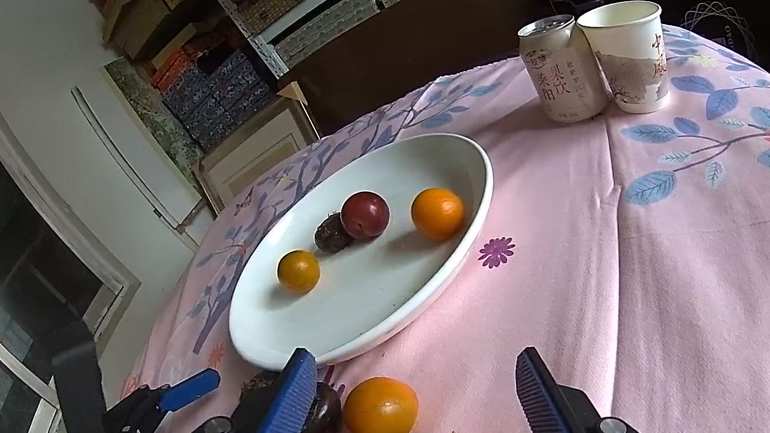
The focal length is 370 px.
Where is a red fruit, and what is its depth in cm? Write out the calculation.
Position in the image: (363, 211)
Endpoints: (364, 191), (364, 239)
Span in pixels = 239 − 191 = 48 px
Physical span ≈ 4.0 cm
Depth = focal length × physical span ÷ span in pixels = 370 × 4.0 ÷ 48 = 30.8 cm
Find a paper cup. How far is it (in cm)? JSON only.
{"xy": [624, 32], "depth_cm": 20.0}
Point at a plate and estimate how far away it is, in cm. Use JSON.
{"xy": [376, 285], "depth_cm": 27.1}
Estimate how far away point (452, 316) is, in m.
0.223
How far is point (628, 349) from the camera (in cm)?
14.9
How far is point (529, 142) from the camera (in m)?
0.310
